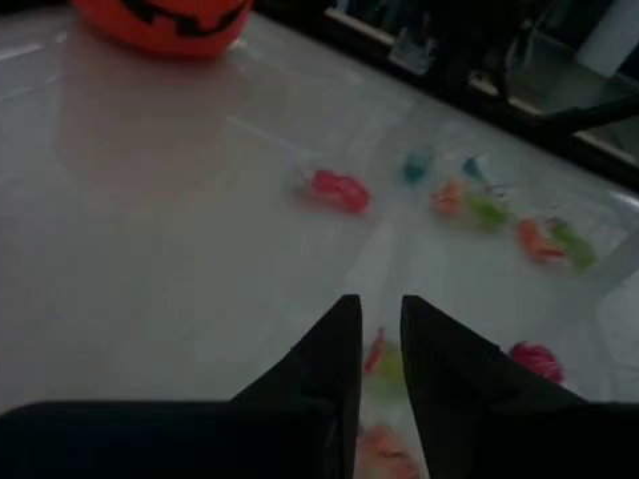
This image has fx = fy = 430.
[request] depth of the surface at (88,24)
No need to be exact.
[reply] Approx. 374 mm
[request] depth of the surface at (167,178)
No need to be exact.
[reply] Approx. 270 mm
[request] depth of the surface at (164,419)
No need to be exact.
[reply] Approx. 35 mm
